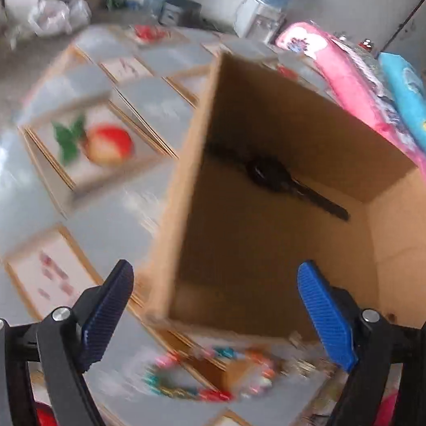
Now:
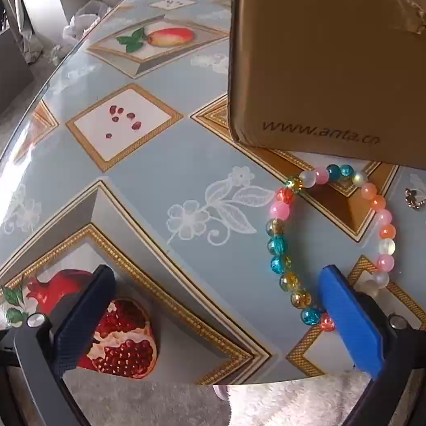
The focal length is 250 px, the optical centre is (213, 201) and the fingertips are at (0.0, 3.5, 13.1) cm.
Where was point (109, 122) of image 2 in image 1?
[43, 275]
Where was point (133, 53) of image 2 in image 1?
[66, 166]
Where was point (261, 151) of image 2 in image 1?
[163, 331]
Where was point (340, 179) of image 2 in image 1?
[221, 357]
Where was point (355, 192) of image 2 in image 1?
[231, 367]
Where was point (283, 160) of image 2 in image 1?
[178, 340]
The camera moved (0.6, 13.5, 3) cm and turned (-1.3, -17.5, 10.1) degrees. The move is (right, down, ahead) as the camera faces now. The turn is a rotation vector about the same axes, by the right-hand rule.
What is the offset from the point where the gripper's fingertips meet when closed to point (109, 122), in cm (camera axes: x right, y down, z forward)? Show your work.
Match in image 1: (43, 275)
Lens distortion: too large to triangulate
Depth by eye ≈ 16.8 cm
Right of the camera ≈ -7.6 cm
Down from the camera ≈ -5.8 cm
From the fingertips = (right, down, depth) − fingertips = (-7.6, -5.8, 16.8) − (0.0, 3.5, 13.1) = (-7.6, -9.3, 3.7) cm
Between the fingers? no
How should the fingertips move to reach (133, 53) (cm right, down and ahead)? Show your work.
Match in image 1: (66, 166)
Lens distortion: too large to triangulate
Depth by eye ≈ 22.1 cm
Right of the camera ≈ -8.4 cm
Down from the camera ≈ -15.7 cm
From the fingertips = (right, down, depth) − fingertips = (-8.4, -15.7, 22.1) − (0.0, 3.5, 13.1) = (-8.4, -19.2, 9.0) cm
Between the fingers? no
